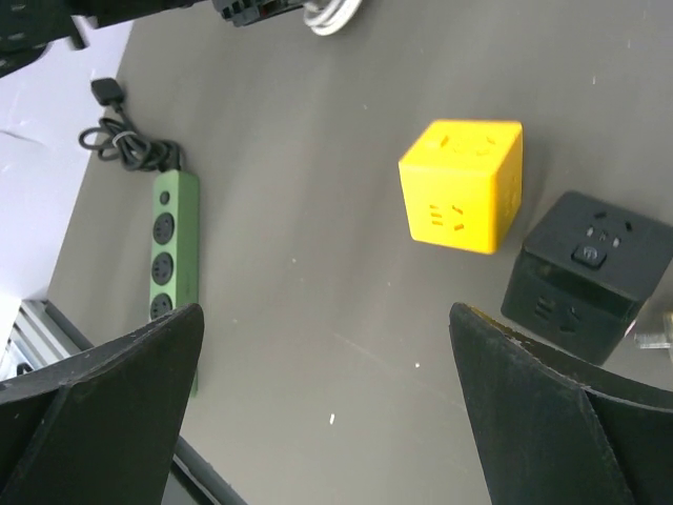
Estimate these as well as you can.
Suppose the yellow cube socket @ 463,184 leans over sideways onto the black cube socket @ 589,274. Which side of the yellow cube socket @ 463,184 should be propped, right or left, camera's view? right
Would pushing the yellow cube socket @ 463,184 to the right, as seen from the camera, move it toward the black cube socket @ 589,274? yes
